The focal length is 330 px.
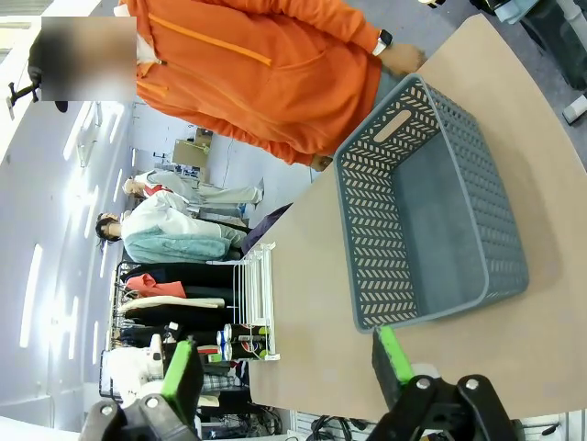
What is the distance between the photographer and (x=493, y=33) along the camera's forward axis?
390 mm

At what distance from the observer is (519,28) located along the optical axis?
943 mm

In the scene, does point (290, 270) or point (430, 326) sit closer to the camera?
point (430, 326)

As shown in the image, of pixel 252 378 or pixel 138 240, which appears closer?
pixel 252 378

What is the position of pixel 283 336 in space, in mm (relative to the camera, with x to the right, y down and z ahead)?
(-32, 340, 995)

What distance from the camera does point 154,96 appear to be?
2.358 feet

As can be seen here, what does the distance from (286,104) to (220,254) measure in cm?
149.9

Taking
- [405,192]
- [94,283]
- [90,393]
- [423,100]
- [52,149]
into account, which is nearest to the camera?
[423,100]

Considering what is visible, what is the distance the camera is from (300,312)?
911mm

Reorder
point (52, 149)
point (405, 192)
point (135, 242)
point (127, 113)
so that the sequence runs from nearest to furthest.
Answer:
point (405, 192), point (135, 242), point (52, 149), point (127, 113)

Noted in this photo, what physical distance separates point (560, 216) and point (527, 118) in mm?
139

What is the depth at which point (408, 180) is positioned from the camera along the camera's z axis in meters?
0.556

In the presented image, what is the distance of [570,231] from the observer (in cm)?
28.8

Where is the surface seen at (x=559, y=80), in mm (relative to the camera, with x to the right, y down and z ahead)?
(946, -521, 821)

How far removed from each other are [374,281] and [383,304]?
37mm

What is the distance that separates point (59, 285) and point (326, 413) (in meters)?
3.900

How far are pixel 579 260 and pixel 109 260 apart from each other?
5506mm

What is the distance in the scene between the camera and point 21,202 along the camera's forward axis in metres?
2.556

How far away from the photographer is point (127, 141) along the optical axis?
5255 mm

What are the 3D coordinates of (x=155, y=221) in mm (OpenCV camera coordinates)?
(-843, -31, 1902)

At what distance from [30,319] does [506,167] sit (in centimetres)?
397.9

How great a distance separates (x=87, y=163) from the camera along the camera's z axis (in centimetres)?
392.7

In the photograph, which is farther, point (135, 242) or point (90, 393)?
point (90, 393)
